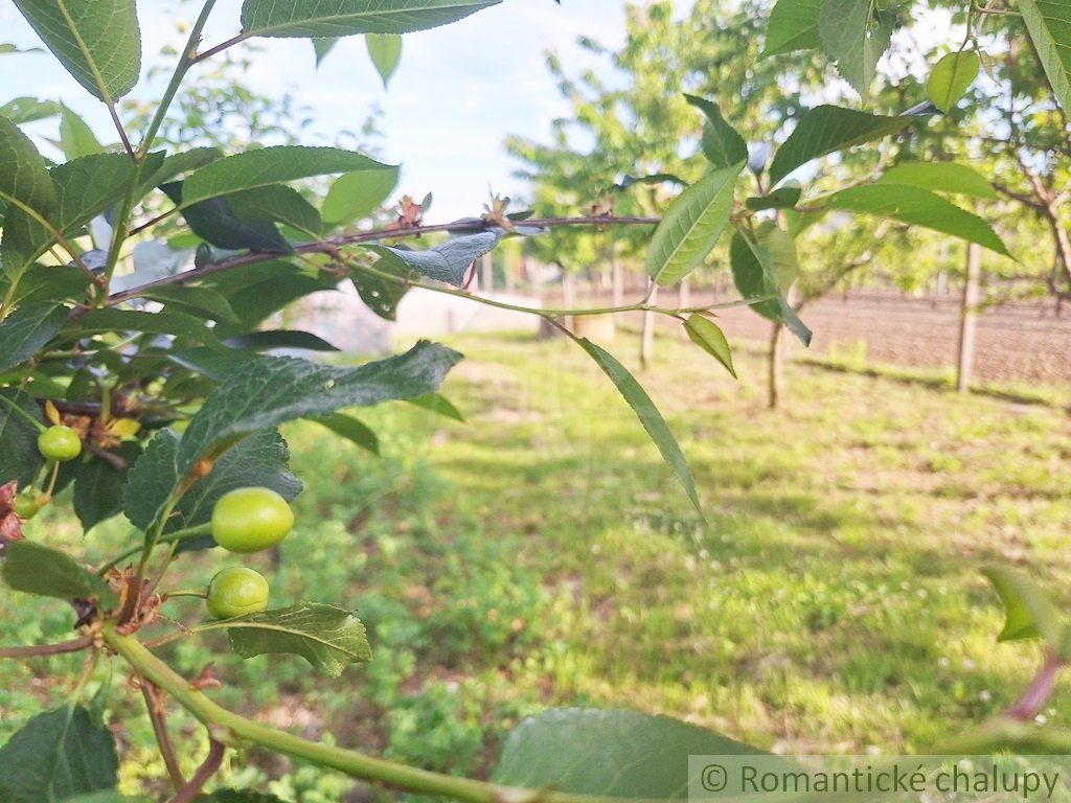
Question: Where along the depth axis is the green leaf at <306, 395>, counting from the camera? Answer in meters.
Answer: The green leaf at <306, 395> sits about 0.199 meters away.

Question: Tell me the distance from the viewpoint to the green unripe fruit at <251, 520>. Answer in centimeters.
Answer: Looks like 20.2 centimeters.

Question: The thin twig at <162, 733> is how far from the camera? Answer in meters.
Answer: The camera is 0.218 meters from the thin twig at <162, 733>.

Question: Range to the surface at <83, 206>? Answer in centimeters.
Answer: About 26.8 centimeters from the camera.

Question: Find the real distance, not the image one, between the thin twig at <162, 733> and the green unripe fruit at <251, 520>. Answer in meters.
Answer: Around 0.055 meters, point to point.

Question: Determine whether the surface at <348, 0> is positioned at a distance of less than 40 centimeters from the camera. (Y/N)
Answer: Y.

